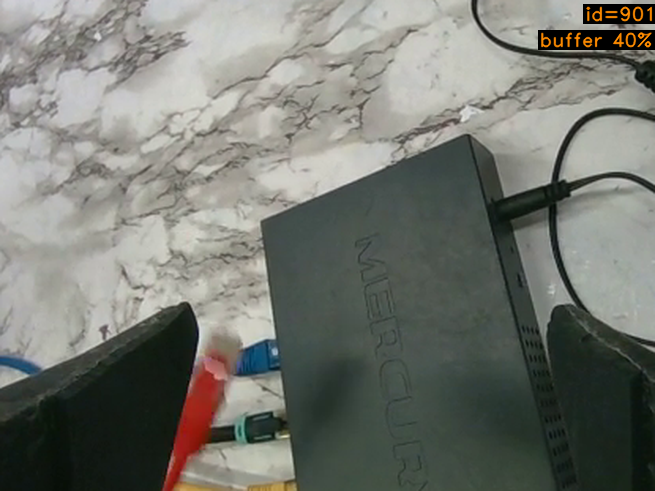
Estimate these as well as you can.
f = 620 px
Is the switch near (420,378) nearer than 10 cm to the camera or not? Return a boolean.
False

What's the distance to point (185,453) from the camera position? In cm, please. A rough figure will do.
29

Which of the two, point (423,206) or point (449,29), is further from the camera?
point (449,29)

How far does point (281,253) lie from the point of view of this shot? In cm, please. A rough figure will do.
26

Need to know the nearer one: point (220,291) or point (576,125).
point (576,125)

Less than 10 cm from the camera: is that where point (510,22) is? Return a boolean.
False

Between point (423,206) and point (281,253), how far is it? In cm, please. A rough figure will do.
7

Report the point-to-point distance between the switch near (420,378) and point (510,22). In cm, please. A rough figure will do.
15

